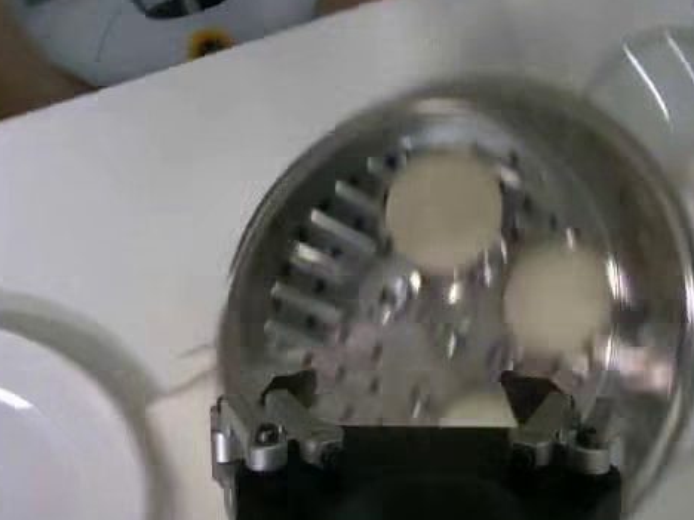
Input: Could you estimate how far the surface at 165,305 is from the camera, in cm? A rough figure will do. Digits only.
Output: 44
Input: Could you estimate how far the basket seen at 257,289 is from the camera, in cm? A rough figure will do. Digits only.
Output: 29
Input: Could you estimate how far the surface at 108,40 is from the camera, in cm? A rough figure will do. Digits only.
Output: 87
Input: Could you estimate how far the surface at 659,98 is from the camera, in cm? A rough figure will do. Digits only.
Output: 51
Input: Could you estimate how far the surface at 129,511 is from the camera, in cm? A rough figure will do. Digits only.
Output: 44
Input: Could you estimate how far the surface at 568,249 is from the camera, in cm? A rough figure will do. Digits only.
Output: 32
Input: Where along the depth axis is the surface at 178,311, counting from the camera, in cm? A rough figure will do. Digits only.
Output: 44
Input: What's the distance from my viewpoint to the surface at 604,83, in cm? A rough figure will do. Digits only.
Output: 50
